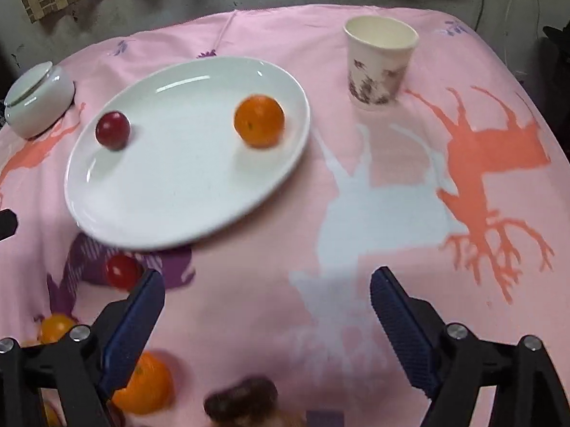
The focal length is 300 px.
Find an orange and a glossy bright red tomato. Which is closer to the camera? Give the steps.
Orange: pixel (258, 122), depth ~ 25.0 cm
Glossy bright red tomato: pixel (124, 272), depth ~ 19.9 cm
Compare the depths: 19.9 < 25.0
Closer to the camera: glossy bright red tomato
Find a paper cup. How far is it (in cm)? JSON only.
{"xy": [373, 70], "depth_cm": 24.1}
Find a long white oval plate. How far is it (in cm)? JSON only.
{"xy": [186, 176], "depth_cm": 26.5}
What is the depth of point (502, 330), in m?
0.14
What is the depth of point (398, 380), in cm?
14.7
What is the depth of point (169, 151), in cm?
28.8
